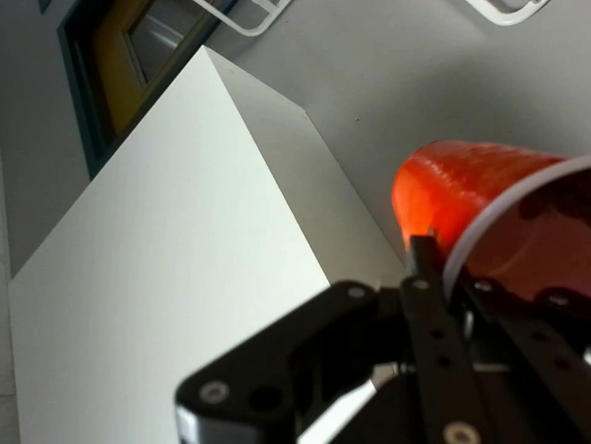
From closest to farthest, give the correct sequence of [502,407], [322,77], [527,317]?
[502,407] → [527,317] → [322,77]

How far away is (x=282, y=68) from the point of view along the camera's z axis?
1078mm

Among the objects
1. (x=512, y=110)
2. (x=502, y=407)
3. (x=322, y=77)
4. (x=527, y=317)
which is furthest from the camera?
(x=322, y=77)

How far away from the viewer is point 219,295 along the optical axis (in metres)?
0.700

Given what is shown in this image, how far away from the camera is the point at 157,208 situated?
0.828m

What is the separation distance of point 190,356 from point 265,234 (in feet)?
0.785

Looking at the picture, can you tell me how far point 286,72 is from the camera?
1.068 meters

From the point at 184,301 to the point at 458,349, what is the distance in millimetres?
700

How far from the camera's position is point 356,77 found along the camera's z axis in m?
0.936

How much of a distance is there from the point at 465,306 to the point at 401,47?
0.849m

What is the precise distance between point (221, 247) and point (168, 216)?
0.148m

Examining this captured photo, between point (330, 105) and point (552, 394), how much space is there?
3.077 feet

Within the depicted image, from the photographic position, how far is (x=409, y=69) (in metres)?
0.859

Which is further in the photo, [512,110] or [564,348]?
[512,110]

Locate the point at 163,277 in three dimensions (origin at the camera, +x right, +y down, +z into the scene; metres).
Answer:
(-0.222, 0.095, 0.793)

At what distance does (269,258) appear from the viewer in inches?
25.24

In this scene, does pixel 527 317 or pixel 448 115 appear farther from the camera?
pixel 448 115

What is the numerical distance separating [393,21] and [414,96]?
172mm

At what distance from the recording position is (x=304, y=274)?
0.599 meters

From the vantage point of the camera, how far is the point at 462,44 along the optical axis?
79.3 centimetres

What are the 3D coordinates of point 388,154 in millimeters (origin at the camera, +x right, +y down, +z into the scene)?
(181, -131, 866)

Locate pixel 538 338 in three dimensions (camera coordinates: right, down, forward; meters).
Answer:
(0.052, 0.025, 0.093)

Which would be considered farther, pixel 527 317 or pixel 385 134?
pixel 385 134
